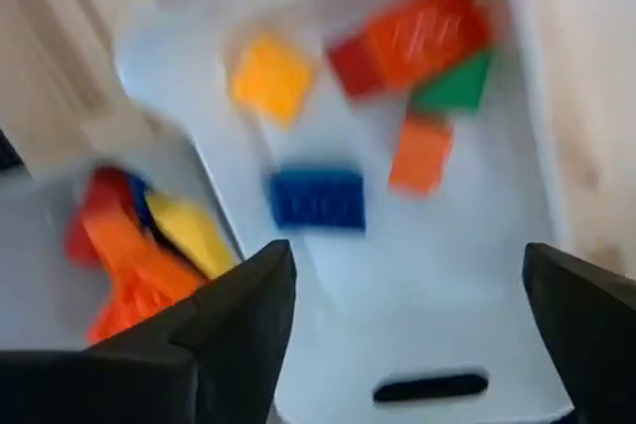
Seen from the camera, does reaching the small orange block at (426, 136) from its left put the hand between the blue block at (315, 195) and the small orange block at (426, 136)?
yes
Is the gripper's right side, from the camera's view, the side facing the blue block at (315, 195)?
no
